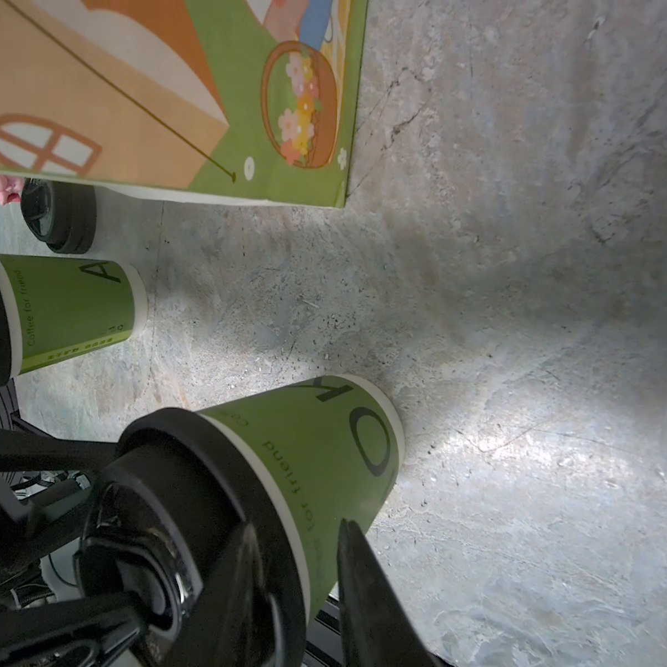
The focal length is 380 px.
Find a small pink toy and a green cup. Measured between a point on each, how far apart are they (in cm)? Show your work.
Small pink toy: at (10, 190), depth ≈ 41.6 cm
Green cup: at (29, 311), depth ≈ 24.2 cm
Difference in the image plane ≈ 19.6 cm
Depth difference = 41.6 − 24.2 = 17.4 cm
Straight-line distance = √(difference in the image plane² + depth difference²) = √(19.6² + 17.4²) = 26.2 cm
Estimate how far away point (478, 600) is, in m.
0.175
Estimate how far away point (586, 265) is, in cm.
13.2
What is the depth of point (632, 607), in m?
0.138
